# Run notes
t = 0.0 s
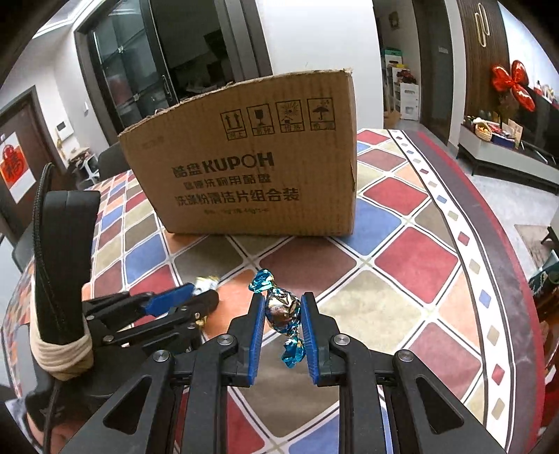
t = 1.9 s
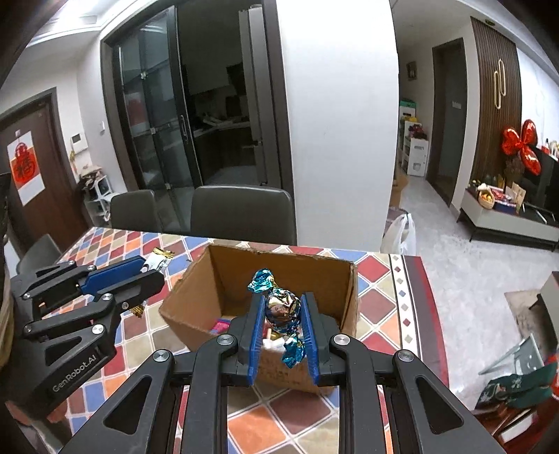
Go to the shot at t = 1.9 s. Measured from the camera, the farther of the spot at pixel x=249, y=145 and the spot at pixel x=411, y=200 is the spot at pixel x=249, y=145.
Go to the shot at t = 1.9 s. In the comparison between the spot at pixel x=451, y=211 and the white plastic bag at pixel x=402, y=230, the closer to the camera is the white plastic bag at pixel x=402, y=230.
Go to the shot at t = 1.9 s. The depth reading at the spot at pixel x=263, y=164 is 1495 millimetres.
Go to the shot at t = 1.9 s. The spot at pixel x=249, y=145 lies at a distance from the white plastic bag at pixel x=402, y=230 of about 2639 millimetres.
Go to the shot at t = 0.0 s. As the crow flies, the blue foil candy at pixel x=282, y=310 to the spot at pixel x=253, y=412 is 83 millimetres.
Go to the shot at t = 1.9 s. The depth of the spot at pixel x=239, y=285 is 373 millimetres.
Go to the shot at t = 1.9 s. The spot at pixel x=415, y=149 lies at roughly 2523 millimetres from the camera.
